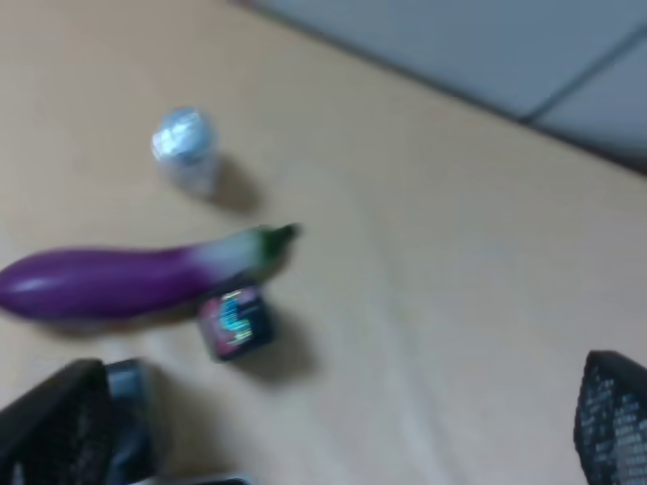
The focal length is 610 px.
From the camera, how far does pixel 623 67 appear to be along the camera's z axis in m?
0.432

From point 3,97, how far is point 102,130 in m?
0.070

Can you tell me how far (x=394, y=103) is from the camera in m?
0.479

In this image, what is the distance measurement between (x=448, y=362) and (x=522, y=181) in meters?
0.154

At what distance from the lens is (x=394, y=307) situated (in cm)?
45.5

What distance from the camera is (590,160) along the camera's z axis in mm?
498

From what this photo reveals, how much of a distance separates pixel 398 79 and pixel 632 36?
163mm

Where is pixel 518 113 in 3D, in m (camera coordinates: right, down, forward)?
(0.163, -0.110, 0.526)

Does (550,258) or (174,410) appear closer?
(174,410)

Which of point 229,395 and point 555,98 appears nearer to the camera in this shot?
point 229,395

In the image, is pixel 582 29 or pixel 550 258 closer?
pixel 582 29

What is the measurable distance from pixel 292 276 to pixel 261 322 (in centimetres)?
6.3

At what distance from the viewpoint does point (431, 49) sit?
0.479 metres

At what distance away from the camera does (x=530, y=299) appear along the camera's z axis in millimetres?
472

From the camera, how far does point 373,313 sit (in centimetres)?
45.2

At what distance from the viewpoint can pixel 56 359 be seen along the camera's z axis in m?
0.415

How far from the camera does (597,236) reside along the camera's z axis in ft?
1.602

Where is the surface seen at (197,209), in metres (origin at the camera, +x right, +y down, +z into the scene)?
(-0.093, -0.024, 0.446)

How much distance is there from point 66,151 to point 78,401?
1.258ft

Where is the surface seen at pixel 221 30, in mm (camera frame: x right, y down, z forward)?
(-78, -161, 468)

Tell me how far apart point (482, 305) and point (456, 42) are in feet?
0.650
